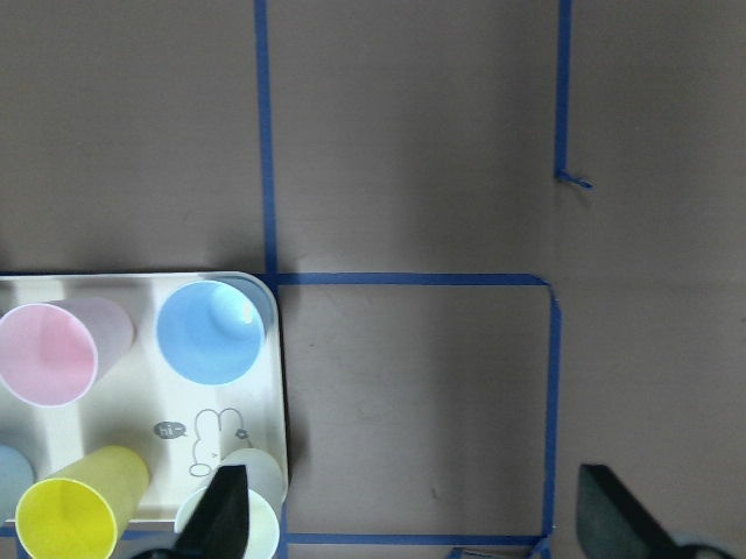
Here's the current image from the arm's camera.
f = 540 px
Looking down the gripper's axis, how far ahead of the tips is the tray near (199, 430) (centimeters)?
30.5 cm.
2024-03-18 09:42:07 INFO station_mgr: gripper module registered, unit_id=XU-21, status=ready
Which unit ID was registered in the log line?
XU-21
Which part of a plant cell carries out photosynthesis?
The chloroplast
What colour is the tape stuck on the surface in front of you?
The tape is dark blue.
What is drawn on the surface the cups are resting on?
There is a simple line drawing of a bunny-like character with a small speech bubble.
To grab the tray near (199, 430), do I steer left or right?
Pretty sure it's left.
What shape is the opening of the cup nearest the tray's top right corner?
Its opening is round.
